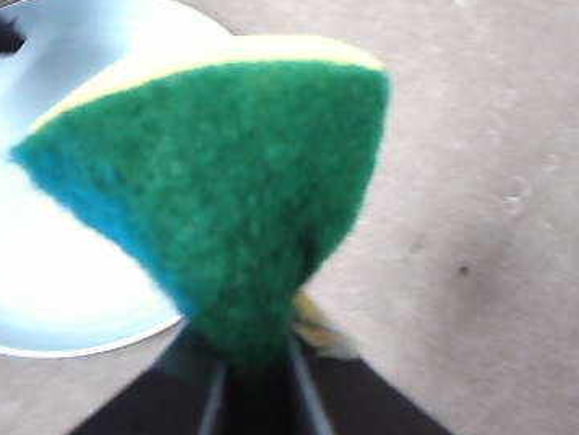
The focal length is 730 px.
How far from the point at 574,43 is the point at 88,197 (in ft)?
1.274

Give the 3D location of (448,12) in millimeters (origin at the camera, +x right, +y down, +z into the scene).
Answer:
(94, -121, 429)

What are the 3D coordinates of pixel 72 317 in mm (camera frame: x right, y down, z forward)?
(-101, 46, 341)

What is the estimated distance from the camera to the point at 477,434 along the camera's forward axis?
1.093 ft

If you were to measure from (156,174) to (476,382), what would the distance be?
278mm

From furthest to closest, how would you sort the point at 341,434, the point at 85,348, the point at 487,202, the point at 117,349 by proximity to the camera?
the point at 487,202
the point at 117,349
the point at 85,348
the point at 341,434

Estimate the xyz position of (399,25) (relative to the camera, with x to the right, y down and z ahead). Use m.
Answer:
(0.065, -0.113, 0.424)

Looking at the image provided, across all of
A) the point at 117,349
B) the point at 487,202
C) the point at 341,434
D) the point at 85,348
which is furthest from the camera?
the point at 487,202

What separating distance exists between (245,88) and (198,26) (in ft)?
1.010

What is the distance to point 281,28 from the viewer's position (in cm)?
42.0

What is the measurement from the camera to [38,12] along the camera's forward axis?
15.45 inches

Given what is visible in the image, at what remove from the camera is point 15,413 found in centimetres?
33.1

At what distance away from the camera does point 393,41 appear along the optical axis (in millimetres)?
419

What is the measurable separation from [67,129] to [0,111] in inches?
12.41

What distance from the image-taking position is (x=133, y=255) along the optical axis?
4.04 inches

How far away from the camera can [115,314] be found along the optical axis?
1.123 feet

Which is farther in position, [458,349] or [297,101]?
[458,349]

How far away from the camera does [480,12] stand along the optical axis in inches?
16.90

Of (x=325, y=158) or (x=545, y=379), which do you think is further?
(x=545, y=379)

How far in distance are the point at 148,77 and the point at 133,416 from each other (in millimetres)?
43

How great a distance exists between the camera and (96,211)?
0.329ft

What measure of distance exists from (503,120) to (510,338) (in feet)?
0.393

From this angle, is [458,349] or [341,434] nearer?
[341,434]
